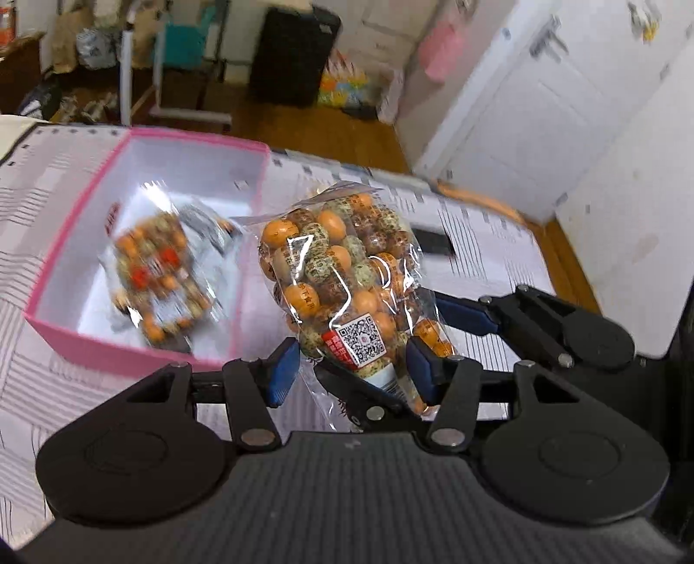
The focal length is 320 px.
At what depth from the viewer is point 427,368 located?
0.111 m

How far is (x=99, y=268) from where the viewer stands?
1.026ft

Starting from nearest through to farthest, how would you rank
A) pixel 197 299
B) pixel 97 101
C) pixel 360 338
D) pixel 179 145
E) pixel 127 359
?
pixel 360 338 < pixel 127 359 < pixel 197 299 < pixel 179 145 < pixel 97 101

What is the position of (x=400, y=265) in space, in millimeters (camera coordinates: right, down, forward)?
(26, -1, 171)

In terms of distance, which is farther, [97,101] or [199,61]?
[199,61]

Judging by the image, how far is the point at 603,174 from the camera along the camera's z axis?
132.8cm

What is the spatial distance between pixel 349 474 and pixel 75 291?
0.364m

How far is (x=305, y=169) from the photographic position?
551 millimetres

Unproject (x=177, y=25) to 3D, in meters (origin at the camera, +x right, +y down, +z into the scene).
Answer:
(-0.717, -1.003, 0.909)

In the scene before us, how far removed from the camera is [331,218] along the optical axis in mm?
162

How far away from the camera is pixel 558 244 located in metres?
1.645

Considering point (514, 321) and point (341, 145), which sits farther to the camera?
point (341, 145)

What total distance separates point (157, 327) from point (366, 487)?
0.292 meters

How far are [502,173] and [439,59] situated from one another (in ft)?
2.150

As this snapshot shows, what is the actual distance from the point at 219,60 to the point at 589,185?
207.6 cm

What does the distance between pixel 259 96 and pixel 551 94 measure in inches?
54.75

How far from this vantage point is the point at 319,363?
0.131 metres

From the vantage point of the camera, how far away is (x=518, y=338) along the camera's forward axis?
14.1 centimetres

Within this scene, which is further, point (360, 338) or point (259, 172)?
point (259, 172)

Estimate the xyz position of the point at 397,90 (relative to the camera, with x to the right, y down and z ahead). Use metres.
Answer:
(0.254, -0.979, 1.589)

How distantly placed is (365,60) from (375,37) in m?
0.150

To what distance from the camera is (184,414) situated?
6.3cm

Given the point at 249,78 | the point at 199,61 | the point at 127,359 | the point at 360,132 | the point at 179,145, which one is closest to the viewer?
the point at 127,359
